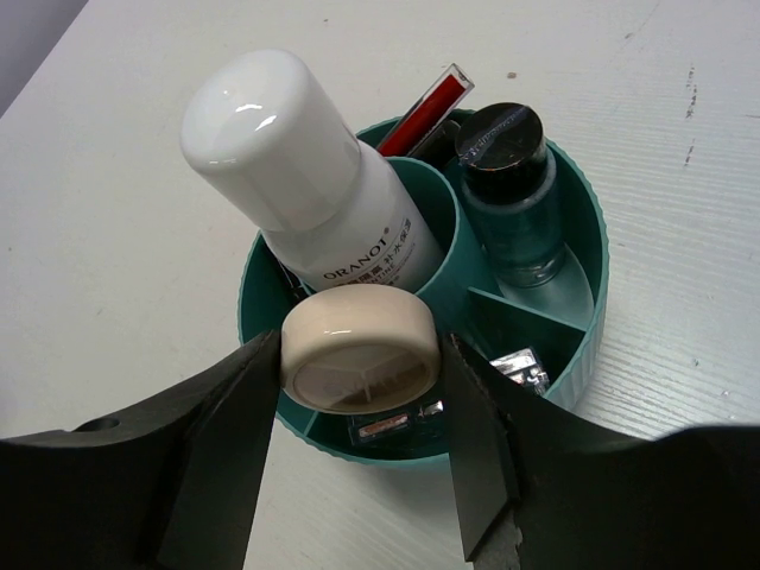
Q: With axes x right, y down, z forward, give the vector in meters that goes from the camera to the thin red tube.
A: 0.018, -0.074, 0.188
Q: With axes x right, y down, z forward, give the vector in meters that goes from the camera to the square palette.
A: 0.009, 0.046, 0.172
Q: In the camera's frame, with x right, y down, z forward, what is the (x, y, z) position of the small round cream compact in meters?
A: -0.006, 0.015, 0.128
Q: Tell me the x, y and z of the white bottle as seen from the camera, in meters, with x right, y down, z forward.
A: -0.018, -0.026, 0.108
